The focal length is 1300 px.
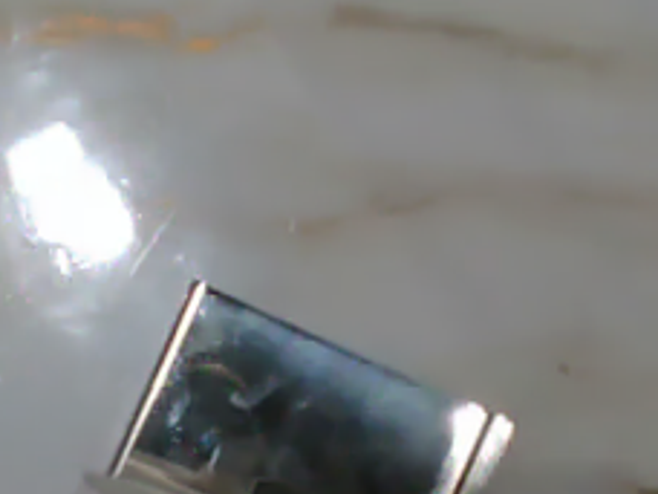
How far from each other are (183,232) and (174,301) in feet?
0.068

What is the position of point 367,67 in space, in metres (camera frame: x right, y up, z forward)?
(0.011, 0.053, 0.395)

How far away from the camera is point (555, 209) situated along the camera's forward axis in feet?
1.308

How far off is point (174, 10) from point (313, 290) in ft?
0.303

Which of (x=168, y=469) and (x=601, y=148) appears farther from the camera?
(x=601, y=148)

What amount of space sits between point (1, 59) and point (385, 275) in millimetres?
130

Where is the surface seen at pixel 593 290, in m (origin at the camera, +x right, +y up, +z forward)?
(0.078, -0.013, 0.398)

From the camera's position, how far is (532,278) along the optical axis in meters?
0.397

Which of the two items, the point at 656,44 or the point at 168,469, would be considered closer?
the point at 168,469

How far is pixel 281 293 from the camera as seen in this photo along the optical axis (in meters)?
0.388

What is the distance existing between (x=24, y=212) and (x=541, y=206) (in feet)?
0.502

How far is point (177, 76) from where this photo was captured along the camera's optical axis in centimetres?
38.9

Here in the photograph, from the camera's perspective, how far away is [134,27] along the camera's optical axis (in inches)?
15.29

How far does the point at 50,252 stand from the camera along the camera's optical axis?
0.381 m

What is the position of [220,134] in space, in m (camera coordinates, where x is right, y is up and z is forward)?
(-0.032, 0.033, 0.389)

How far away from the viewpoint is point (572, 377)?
39.6 cm

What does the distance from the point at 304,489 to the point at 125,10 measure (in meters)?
0.151

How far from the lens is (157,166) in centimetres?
38.6

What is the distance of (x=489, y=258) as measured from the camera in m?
0.396

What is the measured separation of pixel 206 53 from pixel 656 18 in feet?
0.437

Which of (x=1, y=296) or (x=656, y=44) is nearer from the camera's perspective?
(x=1, y=296)
